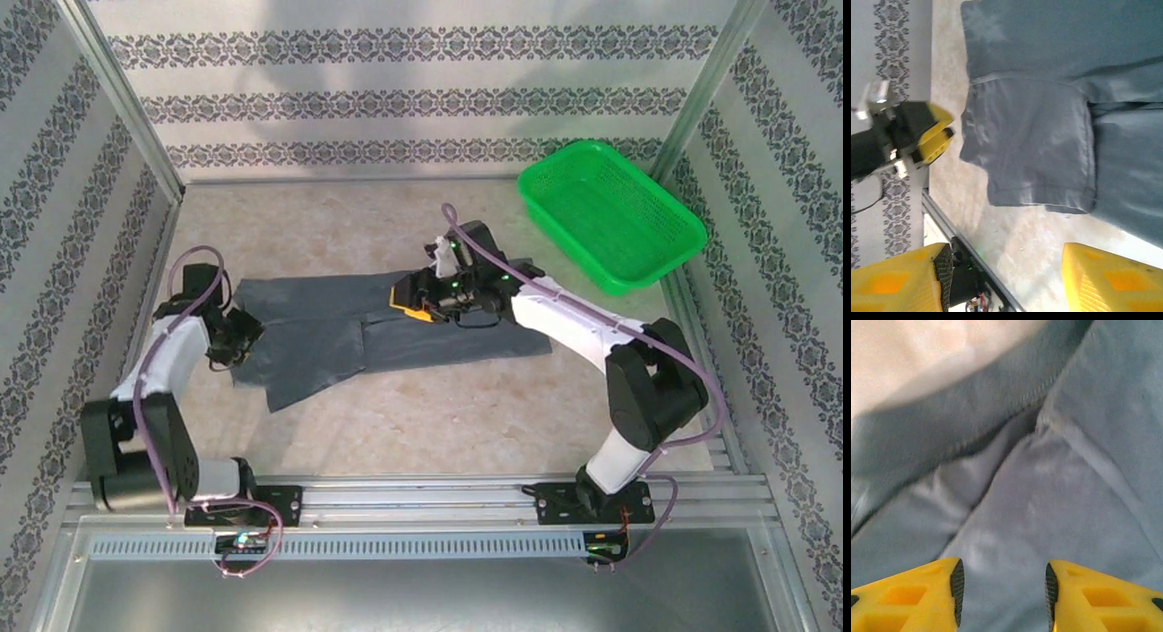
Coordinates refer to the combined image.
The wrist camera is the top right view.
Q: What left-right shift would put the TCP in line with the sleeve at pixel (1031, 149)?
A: Right by 33 mm
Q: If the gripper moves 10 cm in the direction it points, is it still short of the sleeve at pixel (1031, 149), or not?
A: Yep
